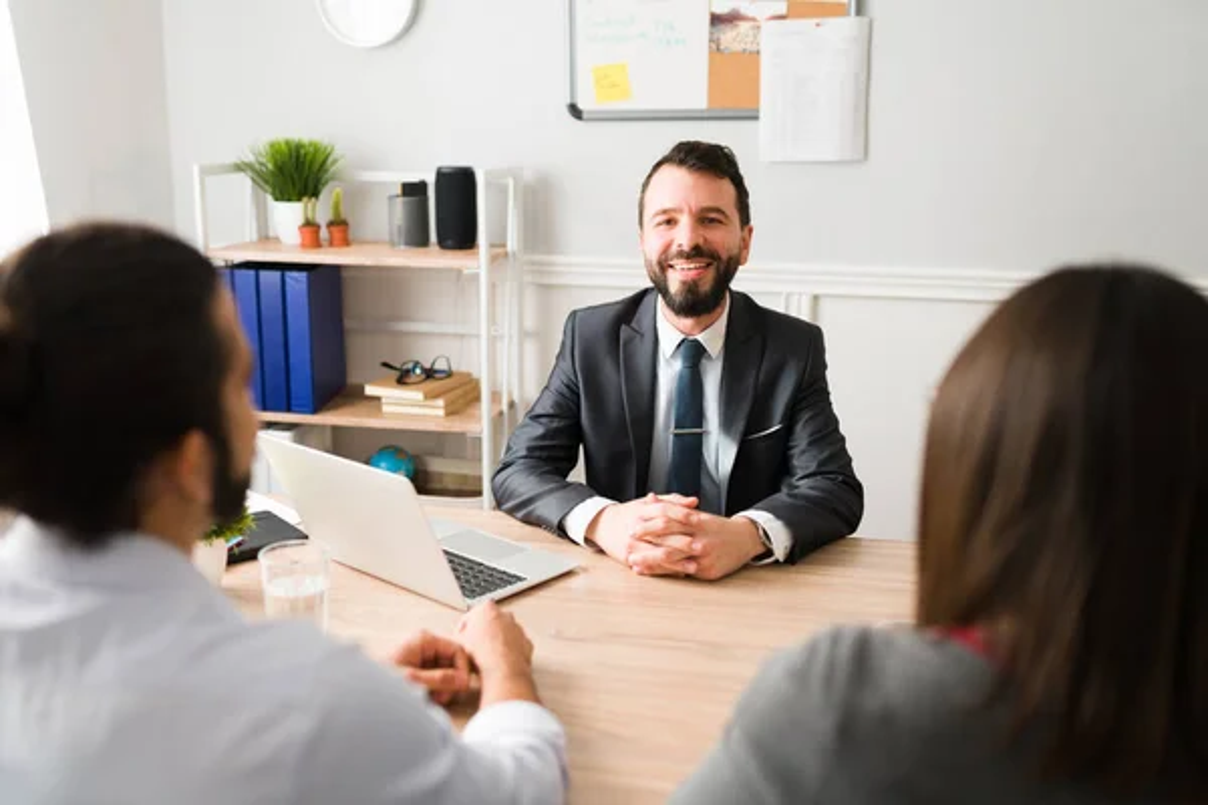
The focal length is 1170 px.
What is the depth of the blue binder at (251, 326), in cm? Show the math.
Endpoints: (248, 267), (256, 407)
Physical span ≈ 38.3 cm
Apparent span = √((256 − 248)² + (407 − 267)²) = 140 px
Distance from the camera = focal length × physical span ÷ apparent span = 1170 × 38.3 ÷ 140 = 320.1 cm
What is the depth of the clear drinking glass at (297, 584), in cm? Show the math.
Endpoints: (293, 540), (293, 618)
Physical span ≈ 9.4 cm
Apparent span = 618 − 540 = 78 px
Distance from the camera = focal length × physical span ÷ apparent span = 1170 × 9.4 ÷ 78 = 141.0 cm
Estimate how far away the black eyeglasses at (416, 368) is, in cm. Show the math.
Endpoints: (381, 366), (450, 360)
Physical span ≈ 20.5 cm
Apparent span = √((450 − 381)² + (366 − 360)²) = 69 px
Distance from the camera = focal length × physical span ÷ apparent span = 1170 × 20.5 ÷ 69 = 347.6 cm
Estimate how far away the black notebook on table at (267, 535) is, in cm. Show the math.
Endpoints: (227, 562), (304, 531)
Physical span ≈ 12.3 cm
Apparent span = √((304 − 227)² + (562 − 531)²) = 83 px
Distance from the camera = focal length × physical span ÷ apparent span = 1170 × 12.3 ÷ 83 = 173.4 cm
